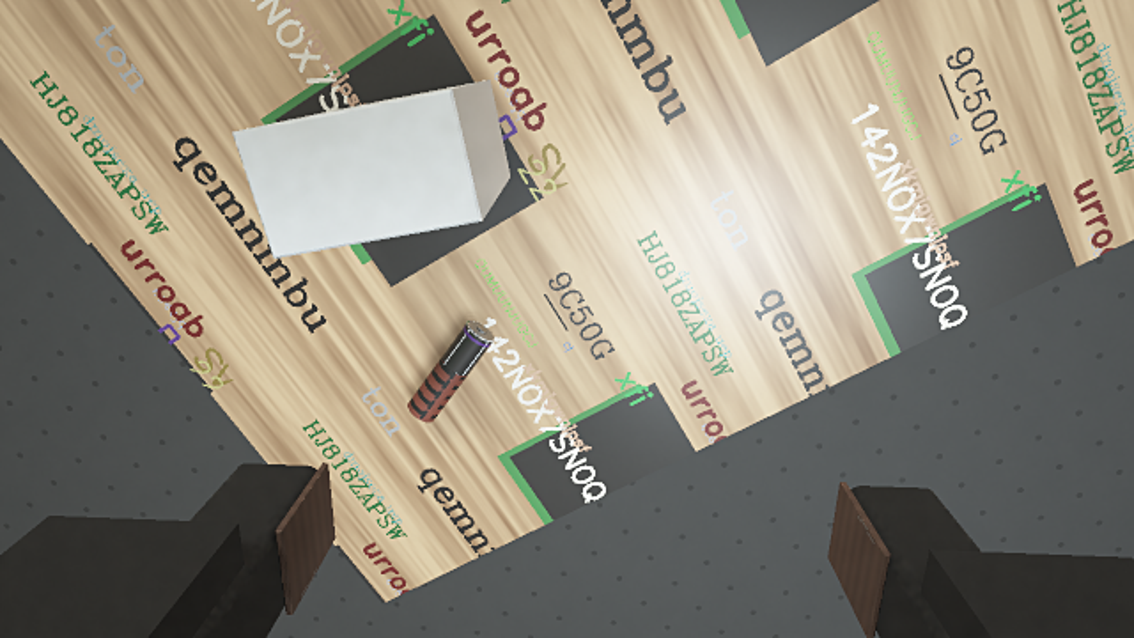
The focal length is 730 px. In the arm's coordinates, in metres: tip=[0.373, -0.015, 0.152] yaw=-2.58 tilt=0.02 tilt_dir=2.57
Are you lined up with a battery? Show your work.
Battery: at (450, 371)
Where the gripper would land: (584, 222)
Gap right in the picture ≈ -0.057 m
Gap up in the picture ≈ -0.064 m
Picture right, in the arm's axes = (cos(yaw), sin(yaw)) = (cos(-2.58), sin(-2.58)) = (-0.846, -0.533)
Picture up, in the arm's axes = (-sin(yaw), cos(yaw)) = (0.533, -0.846)
Move = gap right · picture right + gap up · picture up = -0.057 · (-0.846, -0.533) + (-0.064) · (0.533, -0.846) = (0.014, 0.085) m
New position = tip + move = (0.373, -0.015) + (0.014, 0.085) = (0.387, 0.070) m
Length of the move = √(0.014² + 0.085²) = 0.086 m
Lined up (within 0.02 m)? 0.086 ≥ 0.02, so no
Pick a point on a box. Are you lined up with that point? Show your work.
Box: at (376, 169)
Where the gripper would land: (584, 222)
Gap right in the picture ≈ -0.062 m
Gap up in the picture ≈ 0.034 m
Picture right, in the arm's axes = (cos(yaw), sin(yaw)) = (cos(-2.58), sin(-2.58)) = (-0.846, -0.533)
Picture up, in the arm's axes = (-sin(yaw), cos(yaw)) = (0.533, -0.846)
Move = gap right · picture right + gap up · picture up = -0.062 · (-0.846, -0.533) + 0.034 · (0.533, -0.846) = (0.071, 0.004) m
New position = tip + move = (0.373, -0.015) + (0.071, 0.004) = (0.444, -0.011) m
Length of the move = √(0.071² + 0.004²) = 0.071 m
Lined up (within 0.02 m)? 0.071 ≥ 0.02, so no
